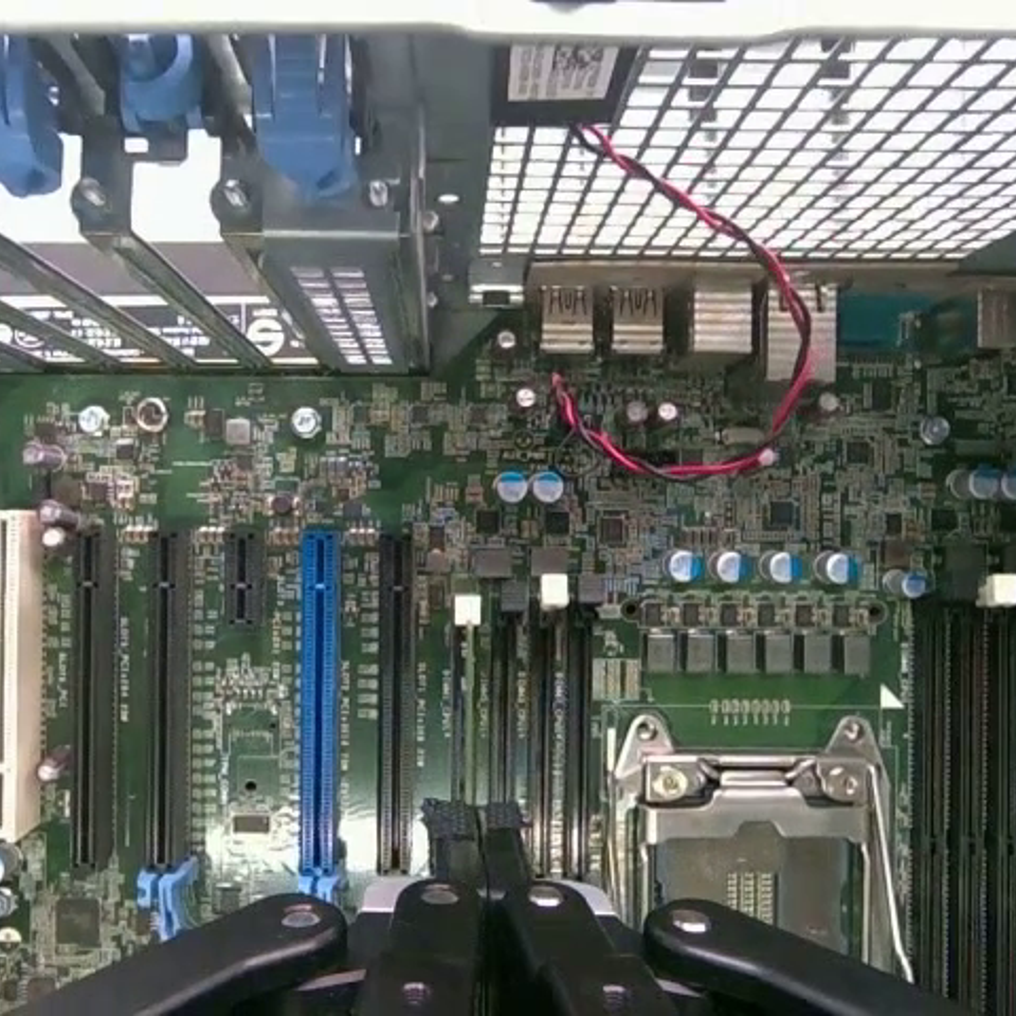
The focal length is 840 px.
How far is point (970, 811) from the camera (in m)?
0.225
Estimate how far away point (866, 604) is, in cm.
23.0
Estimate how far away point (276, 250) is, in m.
0.127
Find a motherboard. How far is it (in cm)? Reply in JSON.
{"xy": [337, 604], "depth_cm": 22.7}
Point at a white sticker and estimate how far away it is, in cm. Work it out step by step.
Pixel: (545, 73)
Endpoints: (509, 73), (612, 73)
Size in the image = 612 - 509 = 103 px
Actual size ≈ 1.2 cm
Depth = focal length * actual size / size in the image = 840 * 1.2 / 103 = 9.8 cm
